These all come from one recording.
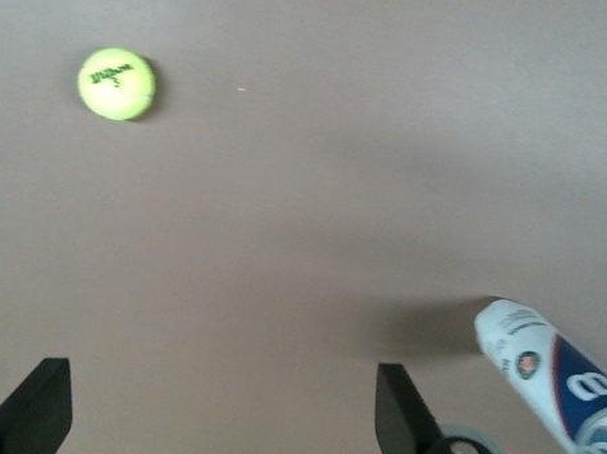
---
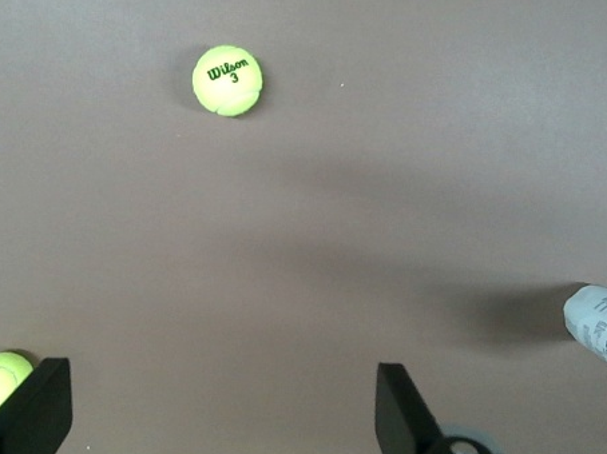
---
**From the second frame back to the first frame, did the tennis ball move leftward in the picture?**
Yes.

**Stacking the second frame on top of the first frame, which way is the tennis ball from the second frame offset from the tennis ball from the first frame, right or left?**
Right.

